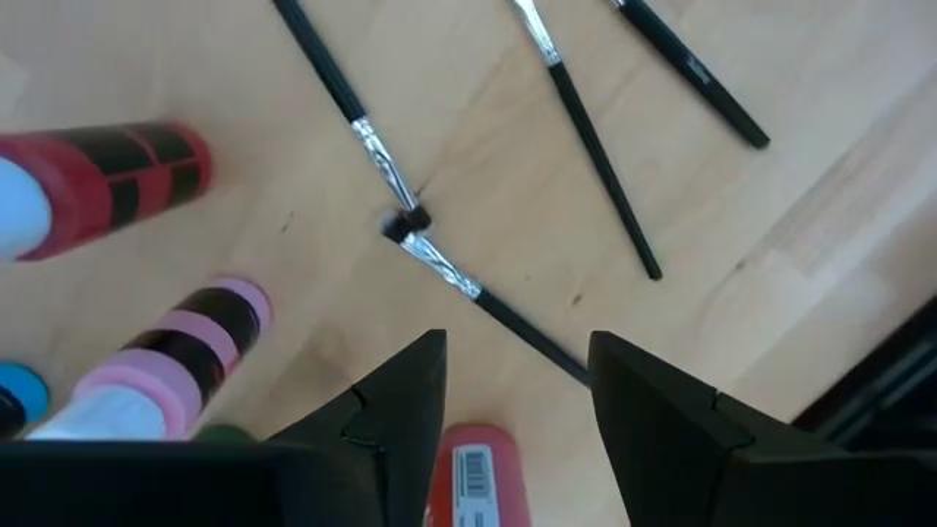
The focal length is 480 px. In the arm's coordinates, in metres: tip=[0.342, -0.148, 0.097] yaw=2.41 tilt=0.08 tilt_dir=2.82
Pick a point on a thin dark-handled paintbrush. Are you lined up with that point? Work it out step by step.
Thin dark-handled paintbrush: at (398, 232)
Spot straight below the gripper: (478, 236)
Offset right in the image: about -0.035 m
Offset up in the image: about 0.003 m
Image right, in the arm's axes = (cos(yaw), sin(yaw)) = (cos(2.41), sin(2.41)) = (-0.744, 0.668)
Image up, in the arm's axes = (-sin(yaw), cos(yaw)) = (-0.668, -0.744)
Move = offset right * image right + offset up * image up = -0.035 * (-0.744, 0.668) + 0.003 * (-0.668, -0.744) = (0.024, -0.026) m
Goal = tip + move = (0.342, -0.148) + (0.024, -0.026) = (0.366, -0.174) m
Distance to move = sqrt(0.024^2 + (-0.026)^2) = 0.035 m
Lined up (within 0.02 m)? 0.035 >= 0.02, so no
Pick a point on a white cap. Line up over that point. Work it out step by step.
White cap: at (24, 202)
Spot straight below the gripper: (478, 236)
Offset right in the image: about -0.120 m
Offset up in the image: about 0.032 m
Image right, in the arm's axes = (cos(yaw), sin(yaw)) = (cos(2.41), sin(2.41)) = (-0.744, 0.668)
Image up, in the arm's axes = (-sin(yaw), cos(yaw)) = (-0.668, -0.744)
Move = offset right * image right + offset up * image up = -0.120 * (-0.744, 0.668) + 0.032 * (-0.668, -0.744) = (0.068, -0.104) m
Goal = tip + move = (0.342, -0.148) + (0.068, -0.104) = (0.410, -0.252) m
Distance to move = sqrt(0.068^2 + (-0.104)^2) = 0.124 m
Lined up before moving (within 0.02 m)? 0.124 >= 0.02, so no
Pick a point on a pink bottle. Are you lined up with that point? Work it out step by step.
Pink bottle: at (476, 492)
Spot straight below the gripper: (478, 236)
Offset right in the image: about -0.004 m
Offset up in the image: about -0.106 m
Image right, in the arm's axes = (cos(yaw), sin(yaw)) = (cos(2.41), sin(2.41)) = (-0.744, 0.668)
Image up, in the arm's axes = (-sin(yaw), cos(yaw)) = (-0.668, -0.744)
Move = offset right * image right + offset up * image up = -0.004 * (-0.744, 0.668) + (-0.106) * (-0.668, -0.744) = (0.074, 0.076) m
Goal = tip + move = (0.342, -0.148) + (0.074, 0.076) = (0.416, -0.072) m
Distance to move = sqrt(0.074^2 + 0.076^2) = 0.106 m
Lined up (within 0.02 m)? 0.106 >= 0.02, so no
